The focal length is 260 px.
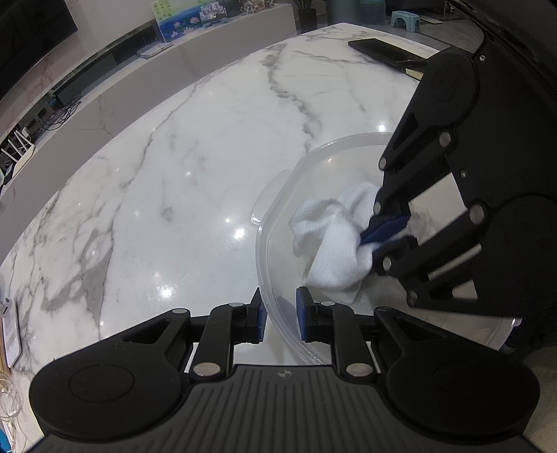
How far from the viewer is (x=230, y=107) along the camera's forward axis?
336mm

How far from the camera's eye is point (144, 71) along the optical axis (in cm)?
94.6

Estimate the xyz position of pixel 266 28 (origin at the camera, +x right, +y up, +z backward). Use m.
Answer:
(-0.099, 1.179, -1.164)

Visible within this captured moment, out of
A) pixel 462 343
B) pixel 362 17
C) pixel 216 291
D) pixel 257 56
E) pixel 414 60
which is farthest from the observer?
pixel 362 17

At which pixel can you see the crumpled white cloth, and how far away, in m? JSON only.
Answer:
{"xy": [331, 240], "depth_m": 0.155}

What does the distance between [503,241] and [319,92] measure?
32.2 cm

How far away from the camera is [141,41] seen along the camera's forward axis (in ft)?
3.354

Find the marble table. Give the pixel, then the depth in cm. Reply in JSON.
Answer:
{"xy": [181, 167], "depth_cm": 28.5}

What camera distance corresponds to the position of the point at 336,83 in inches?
13.03

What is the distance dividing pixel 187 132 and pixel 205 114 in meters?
0.043

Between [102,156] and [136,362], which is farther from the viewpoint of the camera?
[102,156]

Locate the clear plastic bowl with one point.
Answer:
[275,223]

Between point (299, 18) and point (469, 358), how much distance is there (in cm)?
190.3

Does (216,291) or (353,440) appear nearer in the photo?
(353,440)

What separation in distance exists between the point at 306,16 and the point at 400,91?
5.131ft

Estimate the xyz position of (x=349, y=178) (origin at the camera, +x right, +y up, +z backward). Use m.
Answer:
(0.047, 0.037, -0.176)

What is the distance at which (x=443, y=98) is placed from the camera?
93 millimetres

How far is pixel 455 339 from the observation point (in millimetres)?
64

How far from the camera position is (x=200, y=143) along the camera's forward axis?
0.996ft

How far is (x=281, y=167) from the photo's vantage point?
257 millimetres

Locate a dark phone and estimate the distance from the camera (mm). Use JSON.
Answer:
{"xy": [379, 52], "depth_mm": 350}
